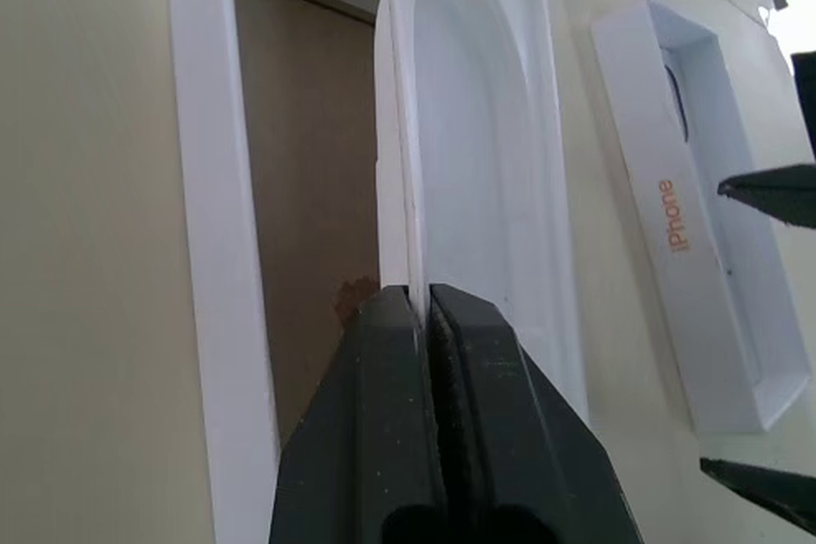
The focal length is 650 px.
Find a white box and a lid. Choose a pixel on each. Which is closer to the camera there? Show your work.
White box: at (712, 246), depth: about 26.6 cm
Lid: at (472, 99), depth: about 16.7 cm
Depths: 16.7 < 26.6
Answer: lid
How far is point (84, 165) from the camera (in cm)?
12.0
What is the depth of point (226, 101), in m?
0.120
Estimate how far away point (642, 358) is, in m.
0.262
